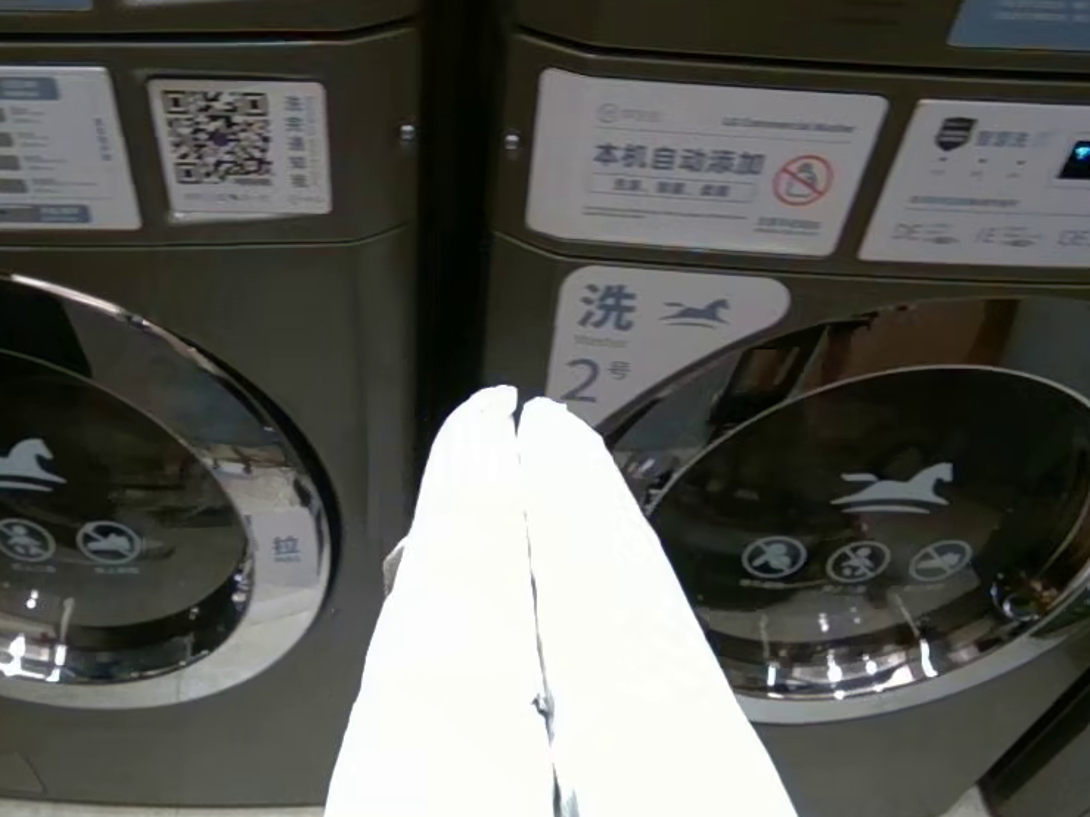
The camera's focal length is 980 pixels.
Which side is the red prohibition sign on compared to the QR sticker in the image, right or left?
Answer:
right
Is the QR sticker too wide to fit in a gripper that opens to 14 cm? Reply YES or NO.
Answer:
NO
